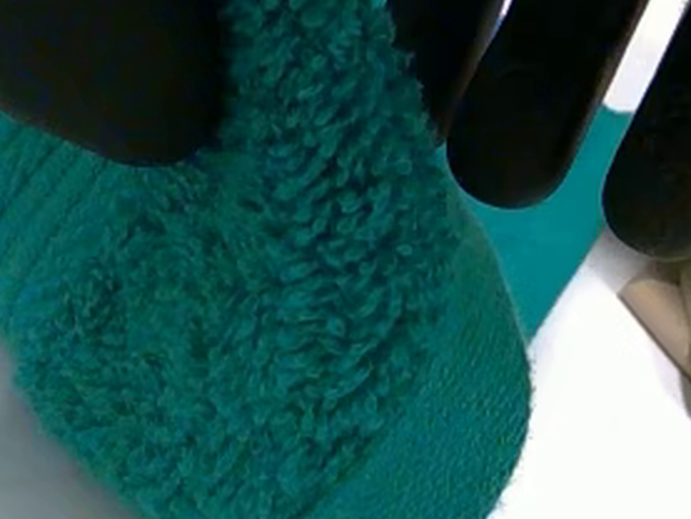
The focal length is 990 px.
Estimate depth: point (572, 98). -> 124mm from the camera.
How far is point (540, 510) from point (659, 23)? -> Straight line: 356mm.
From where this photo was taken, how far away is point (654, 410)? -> 263mm, roughly.
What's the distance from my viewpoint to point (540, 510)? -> Around 217mm.
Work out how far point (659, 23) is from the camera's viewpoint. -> Somewhere near 502mm.
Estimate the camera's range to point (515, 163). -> Maybe 126mm.
